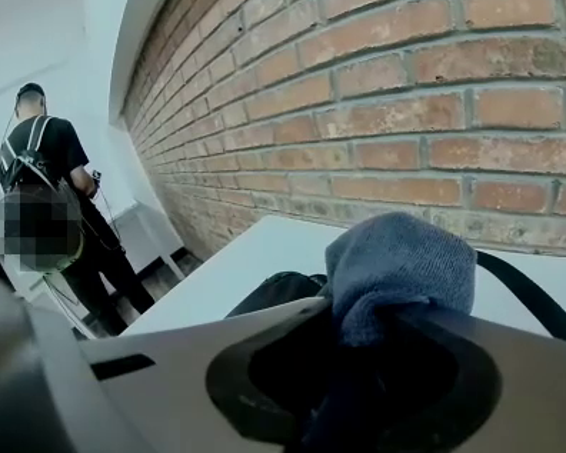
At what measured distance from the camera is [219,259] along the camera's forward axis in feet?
1.728

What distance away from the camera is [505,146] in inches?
5.99

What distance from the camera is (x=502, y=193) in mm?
183

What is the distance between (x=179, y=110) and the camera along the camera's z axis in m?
0.730

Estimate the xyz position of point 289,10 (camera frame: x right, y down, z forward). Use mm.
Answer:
(-18, -341, 252)

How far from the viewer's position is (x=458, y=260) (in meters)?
0.075

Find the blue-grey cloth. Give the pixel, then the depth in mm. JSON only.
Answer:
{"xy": [402, 255], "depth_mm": 86}

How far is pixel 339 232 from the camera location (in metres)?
0.438

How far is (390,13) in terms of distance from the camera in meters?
0.162

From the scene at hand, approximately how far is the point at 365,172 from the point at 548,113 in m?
0.277

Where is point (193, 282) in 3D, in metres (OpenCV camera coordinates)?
(-0.197, 0.122, 0.486)

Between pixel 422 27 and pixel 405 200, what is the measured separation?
0.833 feet

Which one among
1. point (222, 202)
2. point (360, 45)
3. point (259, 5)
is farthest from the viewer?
point (222, 202)

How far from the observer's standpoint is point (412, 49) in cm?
17.1

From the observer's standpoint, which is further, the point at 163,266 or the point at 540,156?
the point at 163,266

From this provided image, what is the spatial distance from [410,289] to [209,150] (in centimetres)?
74.1

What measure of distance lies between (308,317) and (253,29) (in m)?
0.473

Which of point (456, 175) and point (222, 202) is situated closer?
point (456, 175)
